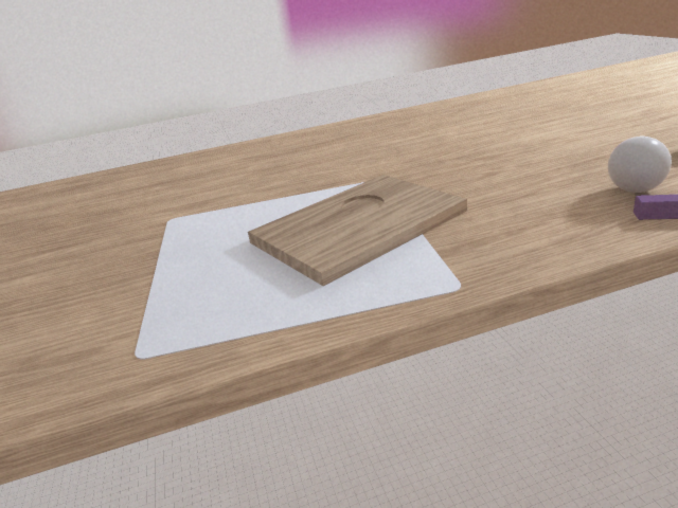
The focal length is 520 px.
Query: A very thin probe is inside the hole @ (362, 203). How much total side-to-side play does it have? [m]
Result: 0.047
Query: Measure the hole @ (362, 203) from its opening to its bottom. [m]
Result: 0.004
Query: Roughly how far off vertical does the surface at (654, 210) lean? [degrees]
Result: 0
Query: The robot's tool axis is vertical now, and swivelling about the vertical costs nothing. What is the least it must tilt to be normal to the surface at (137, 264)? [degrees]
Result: 0
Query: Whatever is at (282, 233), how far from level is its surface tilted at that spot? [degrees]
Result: 0
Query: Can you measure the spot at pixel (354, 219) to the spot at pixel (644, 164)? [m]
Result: 0.287
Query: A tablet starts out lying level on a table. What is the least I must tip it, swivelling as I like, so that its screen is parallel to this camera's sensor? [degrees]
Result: 61
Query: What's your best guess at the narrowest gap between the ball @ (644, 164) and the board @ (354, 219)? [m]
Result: 0.148
